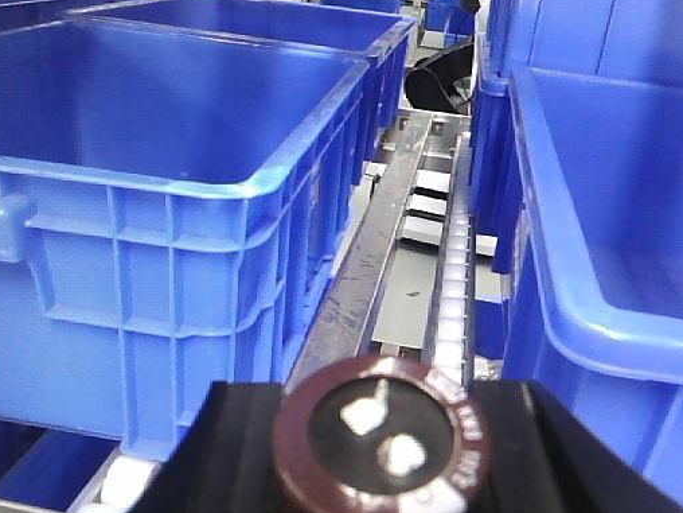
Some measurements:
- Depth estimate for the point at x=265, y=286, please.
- about 353 millimetres
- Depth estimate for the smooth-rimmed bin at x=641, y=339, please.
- about 203 millimetres
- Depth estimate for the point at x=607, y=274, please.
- about 617 millimetres
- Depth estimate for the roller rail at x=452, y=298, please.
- about 574 millimetres
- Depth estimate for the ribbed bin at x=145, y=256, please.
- about 311 millimetres
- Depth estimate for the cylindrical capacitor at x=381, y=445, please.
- about 87 millimetres
